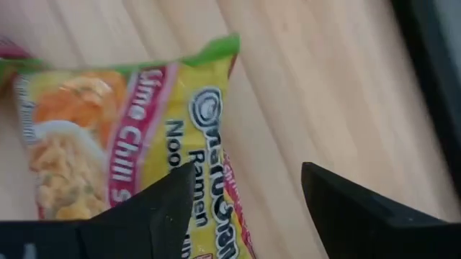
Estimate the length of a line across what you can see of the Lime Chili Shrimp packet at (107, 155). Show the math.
Physical size ≈ 9.8 cm
Opposite edges: (29, 161), (222, 148)
Size in pixels = sqrt((222 - 29)^2 + (161 - 148)^2) = 193 px
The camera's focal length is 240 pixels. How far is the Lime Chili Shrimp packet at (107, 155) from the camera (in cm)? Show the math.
Distance from the camera = focal length * physical size / size in pixels = 240 * 9.8 / 193 = 12.2 cm
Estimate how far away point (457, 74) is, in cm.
19.8
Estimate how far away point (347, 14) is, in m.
0.187
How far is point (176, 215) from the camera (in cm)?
8.0
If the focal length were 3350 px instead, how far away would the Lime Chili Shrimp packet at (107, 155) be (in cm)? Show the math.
Distance from the camera = focal length * physical size / size in pixels = 3350 * 9.8 / 193 = 170.1 cm
